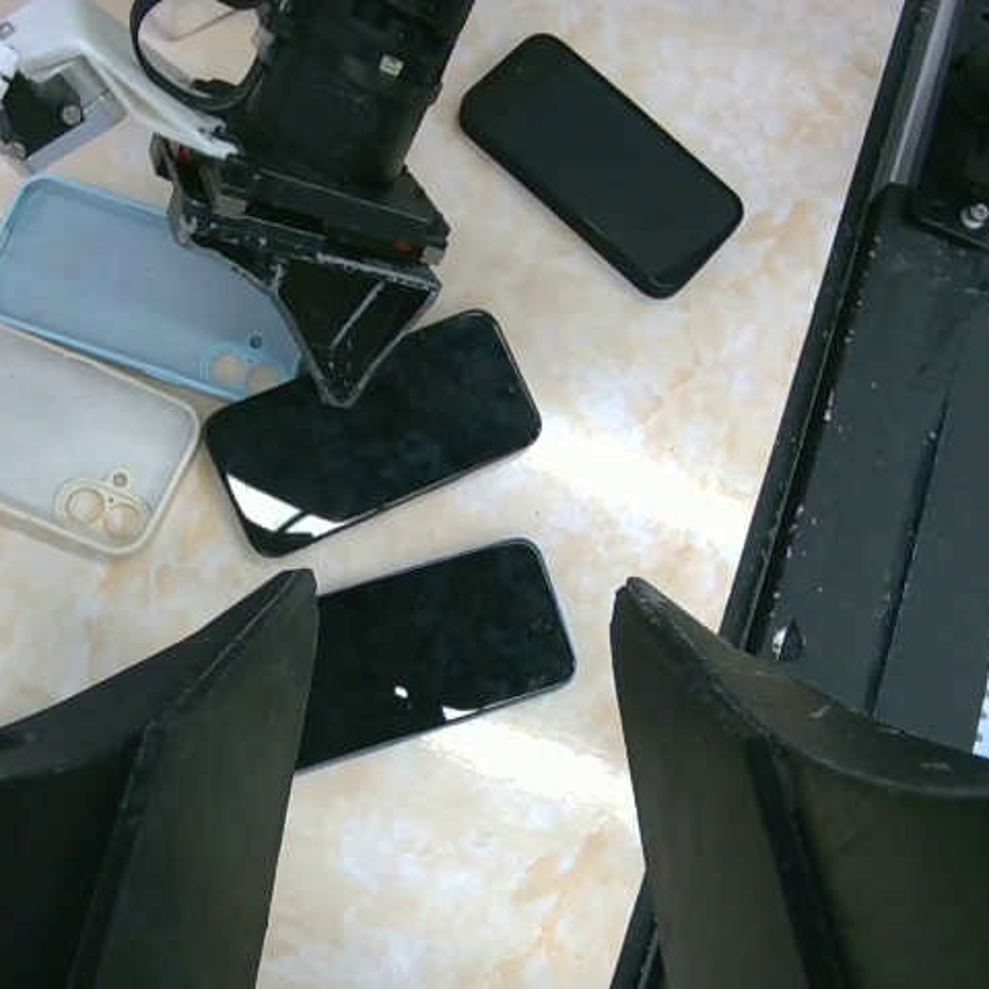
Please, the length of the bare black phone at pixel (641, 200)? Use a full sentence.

In real life, the bare black phone at pixel (641, 200) is about 15.1 cm long.

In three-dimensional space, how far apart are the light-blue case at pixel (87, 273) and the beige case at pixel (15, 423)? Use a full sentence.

The 3D distance between the light-blue case at pixel (87, 273) and the beige case at pixel (15, 423) comes to 7.8 cm.

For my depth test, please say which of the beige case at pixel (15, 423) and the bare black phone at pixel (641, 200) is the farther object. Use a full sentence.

Between the beige case at pixel (15, 423) and the bare black phone at pixel (641, 200), the more distant from the lens is the bare black phone.

